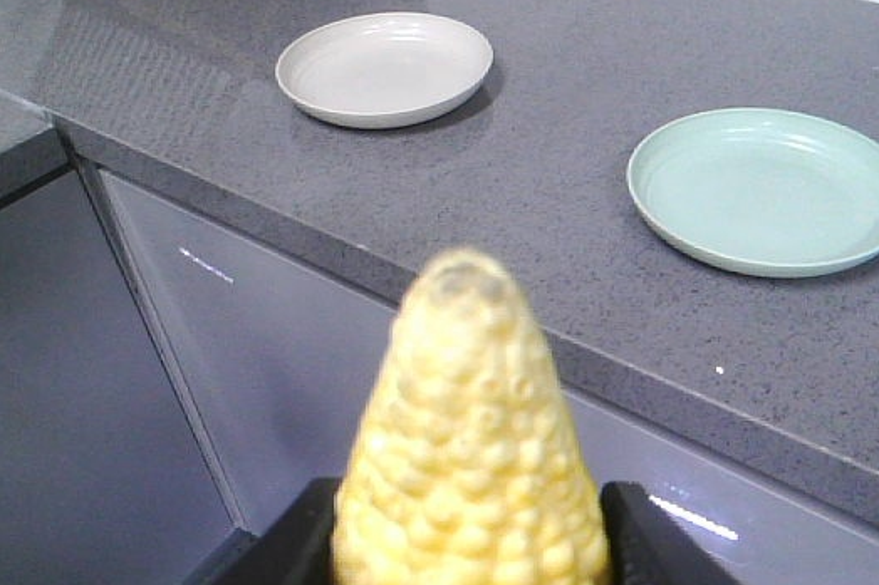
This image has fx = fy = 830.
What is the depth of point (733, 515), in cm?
54.4
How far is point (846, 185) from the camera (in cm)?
62.5
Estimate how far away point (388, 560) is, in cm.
9.5
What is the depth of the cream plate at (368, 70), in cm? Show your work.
True size ≈ 19.6 cm
Endpoints: (275, 70), (488, 70)
Size in pixels = 488 − 275 = 213 px
Depth = focal length × true size / size in pixels = 830 × 19.6 / 213 = 76.4 cm
